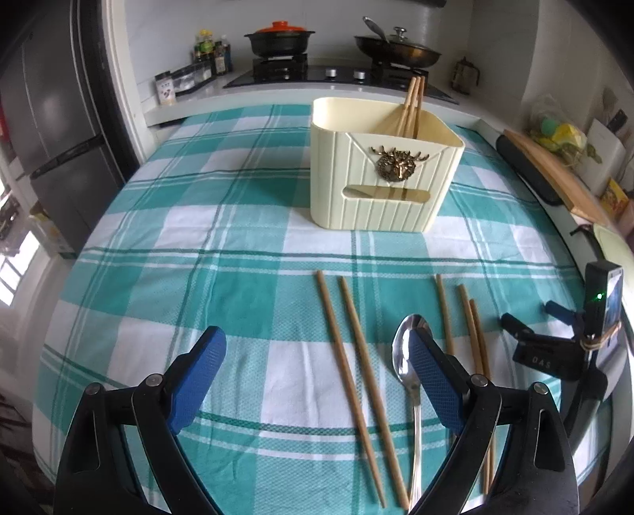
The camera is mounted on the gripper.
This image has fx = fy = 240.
camera depth of the spot at (373, 67) = 70 cm
the spot at (329, 398) depth estimate = 18 cm
the spot at (515, 189) vs the spot at (510, 279) nearer camera = The spot at (510, 279)
larger camera distance the spot at (443, 238) or the spot at (329, 399) = The spot at (443, 238)
the spot at (370, 147) depth estimate = 20 cm
real distance the spot at (373, 67) to the spot at (329, 398) = 103 cm
straight-line distance the spot at (443, 238) to the spot at (370, 147) = 16 cm
